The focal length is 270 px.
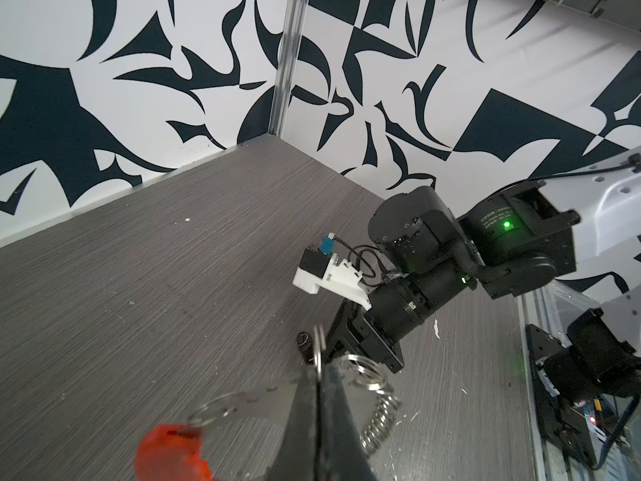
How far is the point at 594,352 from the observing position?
14.89 inches

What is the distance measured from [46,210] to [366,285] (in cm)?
48.3

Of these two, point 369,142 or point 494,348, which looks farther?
point 369,142

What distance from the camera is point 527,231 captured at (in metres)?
0.237

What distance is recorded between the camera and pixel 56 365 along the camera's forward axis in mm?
279

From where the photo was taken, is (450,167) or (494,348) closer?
(494,348)

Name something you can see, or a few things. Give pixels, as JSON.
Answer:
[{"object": "keyring", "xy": [318, 348]}]

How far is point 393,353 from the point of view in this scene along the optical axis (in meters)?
0.276

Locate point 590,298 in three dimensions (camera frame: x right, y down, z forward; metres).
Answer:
(0.657, 0.131, 0.665)

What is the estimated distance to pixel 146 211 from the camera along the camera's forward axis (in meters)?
0.447

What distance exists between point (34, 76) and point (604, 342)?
798 millimetres

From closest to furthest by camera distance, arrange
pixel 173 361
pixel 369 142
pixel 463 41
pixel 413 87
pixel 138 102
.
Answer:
pixel 173 361, pixel 138 102, pixel 463 41, pixel 413 87, pixel 369 142

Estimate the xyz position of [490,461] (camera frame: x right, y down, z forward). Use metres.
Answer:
(0.213, 0.258, 0.349)

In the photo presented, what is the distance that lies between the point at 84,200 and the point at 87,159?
6.7cm

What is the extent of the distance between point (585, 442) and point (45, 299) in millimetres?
729

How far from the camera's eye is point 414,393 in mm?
379

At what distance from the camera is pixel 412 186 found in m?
0.721

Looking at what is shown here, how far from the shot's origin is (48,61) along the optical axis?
0.320m
